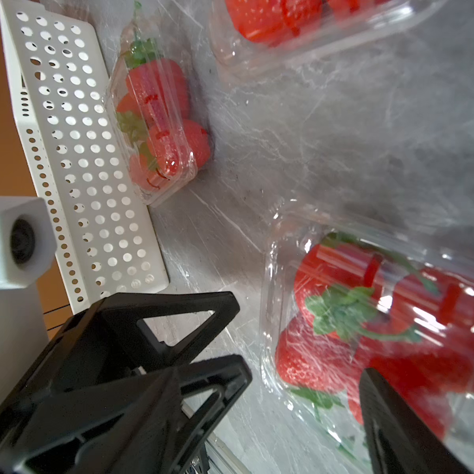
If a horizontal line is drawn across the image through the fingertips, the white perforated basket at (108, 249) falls above it.
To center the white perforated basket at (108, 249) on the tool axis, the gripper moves 175 millimeters left and 55 millimeters down.
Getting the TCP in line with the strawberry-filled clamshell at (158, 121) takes 75 millimeters left and 70 millimeters up.
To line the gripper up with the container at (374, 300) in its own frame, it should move 38 millimeters right and 21 millimeters up.
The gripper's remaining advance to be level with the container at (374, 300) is 17 millimeters.
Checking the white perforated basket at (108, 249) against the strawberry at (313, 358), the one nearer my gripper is the strawberry.
